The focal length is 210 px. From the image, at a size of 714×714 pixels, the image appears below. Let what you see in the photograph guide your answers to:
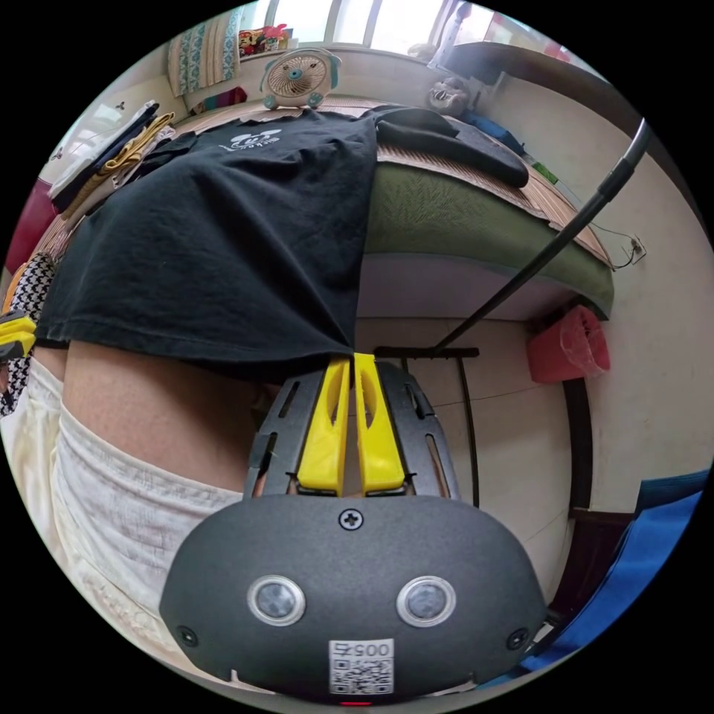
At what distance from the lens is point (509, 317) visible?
916 millimetres

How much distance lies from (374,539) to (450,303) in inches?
33.32

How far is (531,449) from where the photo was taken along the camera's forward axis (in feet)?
2.524

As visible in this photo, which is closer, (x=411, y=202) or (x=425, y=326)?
(x=411, y=202)

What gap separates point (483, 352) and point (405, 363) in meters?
0.411

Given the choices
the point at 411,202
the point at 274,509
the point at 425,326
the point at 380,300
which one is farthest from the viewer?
the point at 425,326

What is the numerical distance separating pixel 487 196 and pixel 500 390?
81.3 centimetres

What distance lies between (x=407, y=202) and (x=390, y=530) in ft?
1.425

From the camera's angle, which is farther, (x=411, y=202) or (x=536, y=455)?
(x=536, y=455)

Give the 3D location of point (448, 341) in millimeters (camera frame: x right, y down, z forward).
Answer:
(314, -73, 688)

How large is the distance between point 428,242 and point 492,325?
30.27 inches

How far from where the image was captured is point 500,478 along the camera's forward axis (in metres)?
0.720

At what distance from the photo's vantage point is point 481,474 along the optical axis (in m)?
0.718

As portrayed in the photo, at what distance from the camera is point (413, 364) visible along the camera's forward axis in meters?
0.807

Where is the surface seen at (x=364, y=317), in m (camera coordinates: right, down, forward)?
(0.020, -0.179, 0.823)

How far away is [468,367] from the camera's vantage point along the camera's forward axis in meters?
0.839

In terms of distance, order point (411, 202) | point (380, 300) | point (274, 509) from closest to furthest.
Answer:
point (274, 509)
point (411, 202)
point (380, 300)

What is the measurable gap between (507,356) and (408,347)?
1.803 feet

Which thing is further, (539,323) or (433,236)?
(539,323)

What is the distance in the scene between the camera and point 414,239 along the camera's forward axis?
37.1 cm

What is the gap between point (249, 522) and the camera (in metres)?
0.041

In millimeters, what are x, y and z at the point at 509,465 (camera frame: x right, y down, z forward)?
(696, 476, 739)

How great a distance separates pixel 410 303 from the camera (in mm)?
744
